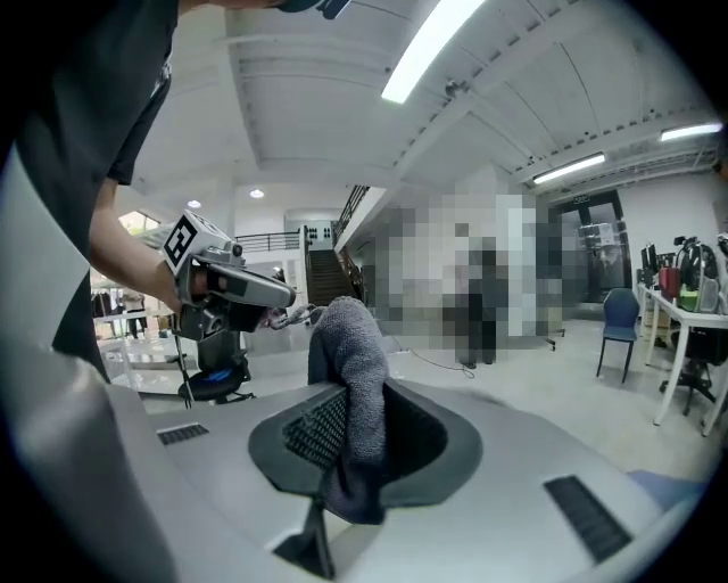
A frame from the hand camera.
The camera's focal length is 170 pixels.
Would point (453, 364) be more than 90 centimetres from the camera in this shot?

Yep

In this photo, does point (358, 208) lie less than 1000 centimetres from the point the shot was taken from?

Yep

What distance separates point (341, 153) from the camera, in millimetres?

2018 millimetres

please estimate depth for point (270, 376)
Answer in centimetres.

203.4 centimetres

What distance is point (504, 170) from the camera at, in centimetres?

218.2 centimetres

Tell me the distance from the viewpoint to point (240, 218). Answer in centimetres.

668.1 centimetres

